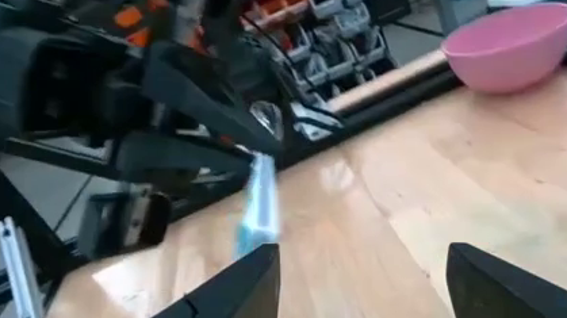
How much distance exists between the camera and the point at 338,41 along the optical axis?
2178 millimetres

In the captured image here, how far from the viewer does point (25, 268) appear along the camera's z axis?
22.36 inches

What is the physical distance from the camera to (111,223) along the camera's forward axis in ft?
0.831

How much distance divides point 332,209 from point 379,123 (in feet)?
0.616

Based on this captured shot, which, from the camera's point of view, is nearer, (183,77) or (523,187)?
(183,77)

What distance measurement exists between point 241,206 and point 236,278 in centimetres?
50.4

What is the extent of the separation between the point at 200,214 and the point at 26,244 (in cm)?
22.5

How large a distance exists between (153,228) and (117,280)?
0.318 m

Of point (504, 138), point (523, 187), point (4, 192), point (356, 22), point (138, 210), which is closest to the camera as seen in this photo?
point (138, 210)

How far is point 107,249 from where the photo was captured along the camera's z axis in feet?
0.831

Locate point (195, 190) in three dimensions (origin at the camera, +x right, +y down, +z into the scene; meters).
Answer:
(-0.120, 0.044, 0.617)

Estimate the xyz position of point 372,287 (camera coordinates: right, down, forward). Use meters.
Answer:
(0.074, 0.107, 0.353)

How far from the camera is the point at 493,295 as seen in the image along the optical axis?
78 mm

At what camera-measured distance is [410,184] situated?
1.491 feet

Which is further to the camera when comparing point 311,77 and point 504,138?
point 311,77

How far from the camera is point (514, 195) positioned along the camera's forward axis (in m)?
0.372

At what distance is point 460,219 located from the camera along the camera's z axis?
37.5 cm

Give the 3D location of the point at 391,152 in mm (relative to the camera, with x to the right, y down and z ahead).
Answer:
(134, -8, 533)

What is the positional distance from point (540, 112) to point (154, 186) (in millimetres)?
420

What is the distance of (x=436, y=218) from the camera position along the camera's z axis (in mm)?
392

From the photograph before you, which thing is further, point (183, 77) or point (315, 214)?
point (315, 214)

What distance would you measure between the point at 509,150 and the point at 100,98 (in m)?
0.379

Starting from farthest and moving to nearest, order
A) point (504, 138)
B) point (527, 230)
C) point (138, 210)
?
point (504, 138), point (527, 230), point (138, 210)
